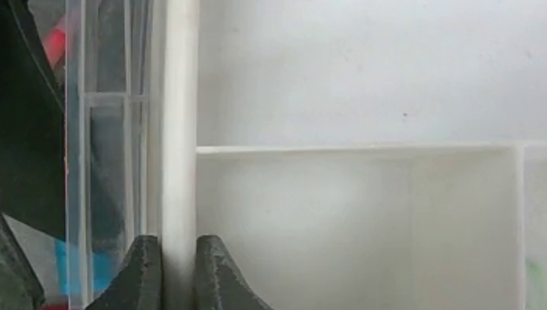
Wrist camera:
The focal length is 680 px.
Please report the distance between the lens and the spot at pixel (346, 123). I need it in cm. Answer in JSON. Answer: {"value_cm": 20.6}
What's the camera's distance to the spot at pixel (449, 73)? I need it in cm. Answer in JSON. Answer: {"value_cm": 21.5}
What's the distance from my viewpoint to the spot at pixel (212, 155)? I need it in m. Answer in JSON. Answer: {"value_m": 0.190}
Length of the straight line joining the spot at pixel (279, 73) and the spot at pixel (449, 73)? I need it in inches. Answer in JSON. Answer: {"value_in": 2.1}
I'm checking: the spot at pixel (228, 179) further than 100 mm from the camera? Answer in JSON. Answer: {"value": true}
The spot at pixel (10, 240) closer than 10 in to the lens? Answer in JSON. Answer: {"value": true}
